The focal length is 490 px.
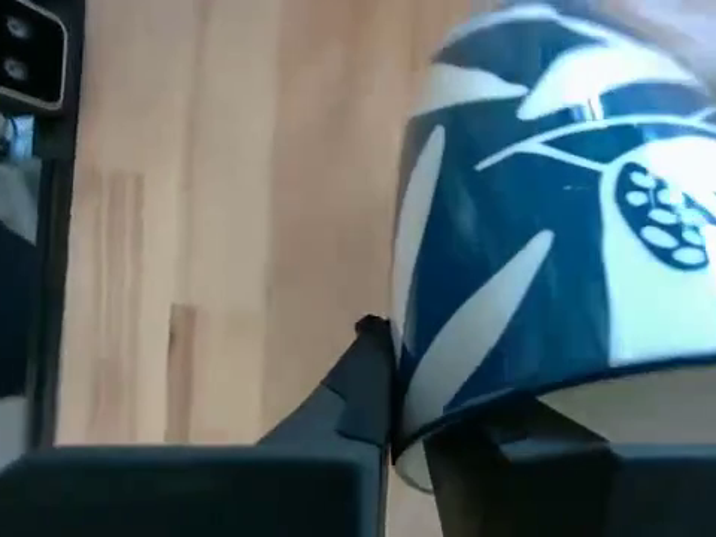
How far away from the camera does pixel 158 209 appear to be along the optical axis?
0.20m

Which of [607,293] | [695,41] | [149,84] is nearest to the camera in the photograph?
[607,293]

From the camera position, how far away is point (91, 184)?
0.21 metres

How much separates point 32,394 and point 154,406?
0.220 ft

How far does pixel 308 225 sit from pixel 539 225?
4.81 inches

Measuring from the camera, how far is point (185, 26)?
197 mm

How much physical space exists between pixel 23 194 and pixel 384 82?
17.3 cm

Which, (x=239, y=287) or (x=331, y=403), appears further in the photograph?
(x=239, y=287)

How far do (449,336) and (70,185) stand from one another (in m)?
0.21

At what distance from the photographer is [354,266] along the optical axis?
0.18 m

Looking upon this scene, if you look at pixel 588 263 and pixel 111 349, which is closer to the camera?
pixel 588 263

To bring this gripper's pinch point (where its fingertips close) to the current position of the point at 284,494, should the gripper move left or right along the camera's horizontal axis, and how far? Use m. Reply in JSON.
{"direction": "left", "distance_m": 0.019}

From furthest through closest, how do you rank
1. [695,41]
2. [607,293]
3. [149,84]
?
[149,84]
[695,41]
[607,293]

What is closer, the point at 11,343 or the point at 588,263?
the point at 588,263

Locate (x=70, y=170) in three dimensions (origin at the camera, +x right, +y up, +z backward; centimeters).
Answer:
(-12.6, 4.3, -21.5)

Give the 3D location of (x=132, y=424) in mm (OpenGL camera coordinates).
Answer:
(-97, -67, -209)

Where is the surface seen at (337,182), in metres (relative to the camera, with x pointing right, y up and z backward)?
(-0.007, 0.032, -0.179)

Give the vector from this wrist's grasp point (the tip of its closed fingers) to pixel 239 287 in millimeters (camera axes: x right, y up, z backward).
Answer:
(-60, 12, -84)

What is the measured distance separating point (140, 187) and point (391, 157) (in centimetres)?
10.8

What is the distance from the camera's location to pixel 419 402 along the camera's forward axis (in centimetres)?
7.4

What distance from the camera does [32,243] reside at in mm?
223

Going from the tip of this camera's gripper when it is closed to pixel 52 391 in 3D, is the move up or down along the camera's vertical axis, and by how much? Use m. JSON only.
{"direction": "down", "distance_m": 0.037}

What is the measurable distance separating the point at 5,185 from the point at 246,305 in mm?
135

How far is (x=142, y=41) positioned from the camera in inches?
8.00

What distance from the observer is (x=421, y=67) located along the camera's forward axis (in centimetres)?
16.9

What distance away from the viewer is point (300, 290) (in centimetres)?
18.5

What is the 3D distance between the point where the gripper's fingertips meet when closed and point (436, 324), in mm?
35
